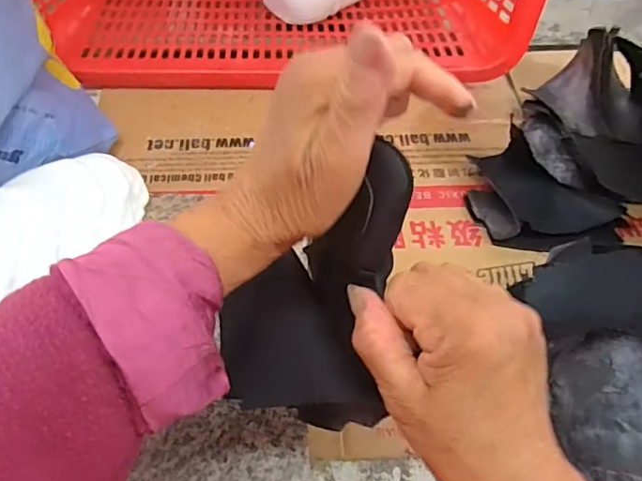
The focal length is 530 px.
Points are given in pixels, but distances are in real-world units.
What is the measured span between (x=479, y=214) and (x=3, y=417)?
0.448 metres

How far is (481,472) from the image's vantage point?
0.689 ft

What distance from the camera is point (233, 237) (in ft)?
0.785

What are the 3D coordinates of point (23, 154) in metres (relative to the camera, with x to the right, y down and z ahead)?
(-0.272, -0.078, 0.465)

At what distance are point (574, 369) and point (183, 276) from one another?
0.988ft

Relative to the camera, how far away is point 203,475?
357mm

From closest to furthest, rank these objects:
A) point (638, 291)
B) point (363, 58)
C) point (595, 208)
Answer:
point (363, 58)
point (638, 291)
point (595, 208)

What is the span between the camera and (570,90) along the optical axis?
2.071 feet

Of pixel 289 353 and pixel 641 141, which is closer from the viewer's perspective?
pixel 289 353

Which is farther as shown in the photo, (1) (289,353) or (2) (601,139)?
(2) (601,139)

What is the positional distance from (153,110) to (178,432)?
1.209ft

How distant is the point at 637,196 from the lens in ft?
1.850

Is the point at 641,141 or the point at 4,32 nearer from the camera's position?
the point at 4,32

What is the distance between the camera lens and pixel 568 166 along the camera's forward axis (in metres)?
0.562

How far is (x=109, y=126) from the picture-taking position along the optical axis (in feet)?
1.746

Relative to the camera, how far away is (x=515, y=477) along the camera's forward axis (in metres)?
0.207

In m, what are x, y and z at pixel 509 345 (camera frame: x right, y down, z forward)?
(0.073, 0.042, 0.216)

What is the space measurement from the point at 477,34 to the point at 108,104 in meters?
0.443

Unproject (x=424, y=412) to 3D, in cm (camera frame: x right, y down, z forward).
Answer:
(4.2, 7.1, 22.2)

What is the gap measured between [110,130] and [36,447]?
0.403 metres

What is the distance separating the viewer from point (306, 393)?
0.294 meters

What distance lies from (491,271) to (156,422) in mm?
364

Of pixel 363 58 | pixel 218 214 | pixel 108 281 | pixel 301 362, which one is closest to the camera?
pixel 363 58
